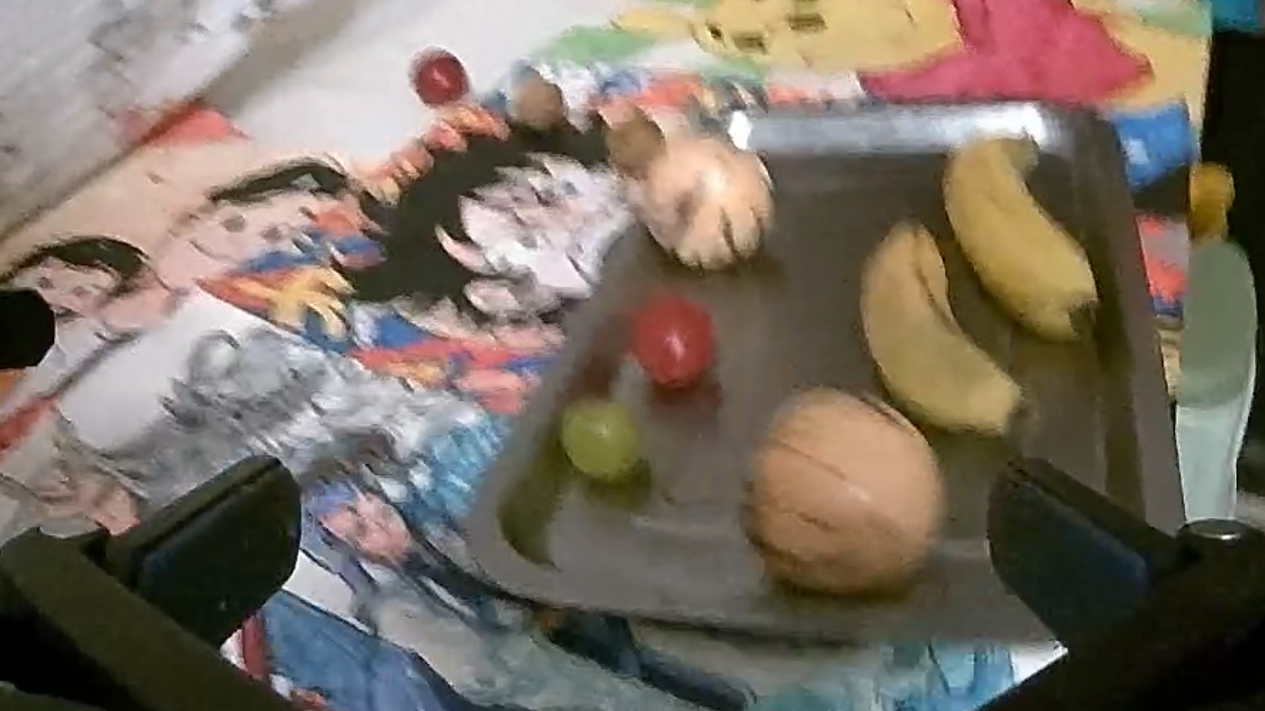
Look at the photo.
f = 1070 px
(1) If a gradient fades the image to black at its top edge, which of the red fruit @ column 673, row 343 or the smaller round fruit @ column 707, row 199 would be dimmed more?
Solution: the smaller round fruit
(2) With the camera held level facing south, which way from centre lies the large striped melon @ column 844, row 488, east or west?
Solution: west
(3) The large striped melon @ column 844, row 488 would end up on which side, right or left, if the picture were turned through 360°?
Solution: right
(4) Which is safer from a crop that removes the bottom part of the photo, the green grape @ column 601, row 437 or the smaller round fruit @ column 707, row 199?
Solution: the smaller round fruit
